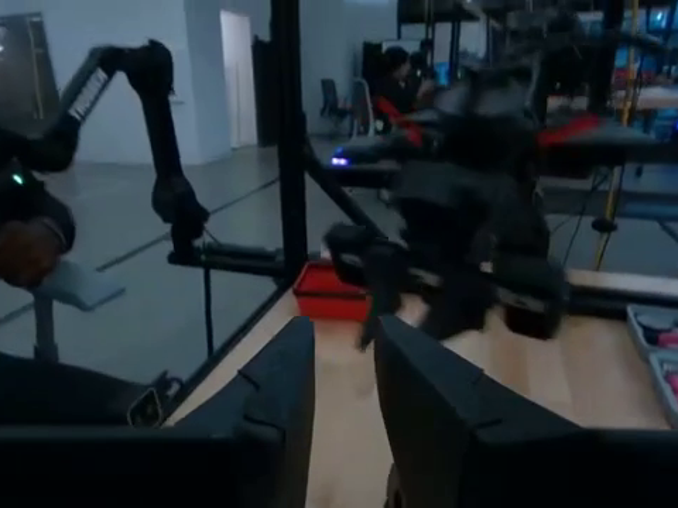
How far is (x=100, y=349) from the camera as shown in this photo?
6.416 ft

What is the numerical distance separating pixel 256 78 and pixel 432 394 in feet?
18.98

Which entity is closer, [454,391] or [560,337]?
[454,391]

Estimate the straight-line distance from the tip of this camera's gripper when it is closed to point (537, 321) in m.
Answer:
0.26

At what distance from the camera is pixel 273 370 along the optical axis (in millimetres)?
74

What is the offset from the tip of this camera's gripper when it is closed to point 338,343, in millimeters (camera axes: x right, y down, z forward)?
(-4, 104, 528)

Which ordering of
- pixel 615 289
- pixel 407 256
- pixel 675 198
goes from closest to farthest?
pixel 407 256
pixel 615 289
pixel 675 198

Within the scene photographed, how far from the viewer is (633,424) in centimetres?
50.0

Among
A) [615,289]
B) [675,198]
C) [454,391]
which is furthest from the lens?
[675,198]

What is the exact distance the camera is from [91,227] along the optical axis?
3.37 meters

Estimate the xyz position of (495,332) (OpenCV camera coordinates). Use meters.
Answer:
(0.219, 0.111, 0.671)

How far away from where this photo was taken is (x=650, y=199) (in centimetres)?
276.8

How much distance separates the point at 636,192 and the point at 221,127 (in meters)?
4.02

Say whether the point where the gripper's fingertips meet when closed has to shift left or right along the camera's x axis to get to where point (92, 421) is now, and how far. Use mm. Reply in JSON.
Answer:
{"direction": "left", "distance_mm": 253}

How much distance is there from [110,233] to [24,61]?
274.2 cm

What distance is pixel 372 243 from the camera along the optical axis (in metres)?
0.38

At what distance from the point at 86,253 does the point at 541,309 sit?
123.08 inches

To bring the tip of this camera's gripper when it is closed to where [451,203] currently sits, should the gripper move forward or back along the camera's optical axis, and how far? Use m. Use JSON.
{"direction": "forward", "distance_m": 0.207}

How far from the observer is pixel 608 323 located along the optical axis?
69.2cm

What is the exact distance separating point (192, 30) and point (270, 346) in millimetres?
5393

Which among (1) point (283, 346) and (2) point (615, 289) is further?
(2) point (615, 289)

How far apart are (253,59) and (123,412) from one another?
5489 mm

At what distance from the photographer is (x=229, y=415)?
0.06 metres

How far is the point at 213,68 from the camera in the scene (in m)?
4.98

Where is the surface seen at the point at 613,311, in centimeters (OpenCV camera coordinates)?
(39.9, 8.4, 70.3)

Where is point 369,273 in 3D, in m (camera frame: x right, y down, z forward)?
(0.023, 0.015, 0.364)

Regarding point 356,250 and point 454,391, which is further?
point 356,250
